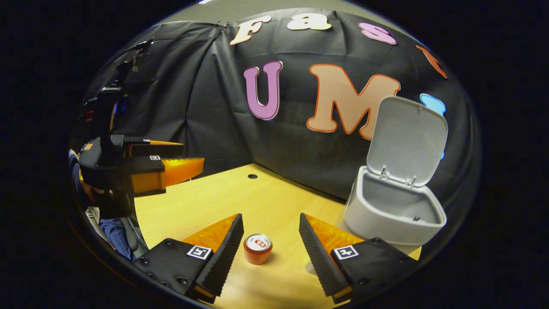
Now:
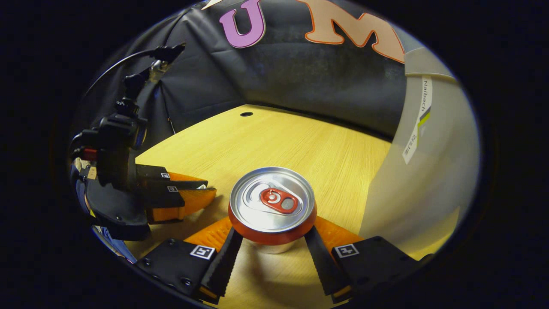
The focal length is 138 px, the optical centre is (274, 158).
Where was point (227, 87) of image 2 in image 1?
[240, 146]
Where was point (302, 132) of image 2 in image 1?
[289, 201]
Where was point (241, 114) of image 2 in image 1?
[248, 175]
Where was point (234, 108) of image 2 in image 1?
[243, 166]
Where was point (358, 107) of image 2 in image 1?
[337, 183]
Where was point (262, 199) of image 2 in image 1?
[255, 244]
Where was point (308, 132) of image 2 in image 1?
[293, 201]
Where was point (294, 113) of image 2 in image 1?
[289, 180]
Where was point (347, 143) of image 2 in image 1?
[320, 212]
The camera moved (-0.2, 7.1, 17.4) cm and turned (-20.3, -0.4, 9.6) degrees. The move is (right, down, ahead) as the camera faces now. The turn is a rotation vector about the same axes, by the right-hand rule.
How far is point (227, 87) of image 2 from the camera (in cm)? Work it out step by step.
Same point in image 1: (240, 146)
Lens distortion: too large to triangulate
Estimated depth ≈ 52.5 cm
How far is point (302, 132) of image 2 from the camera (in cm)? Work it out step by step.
Same point in image 1: (289, 201)
Lens distortion: too large to triangulate
Estimated depth ≈ 38.7 cm
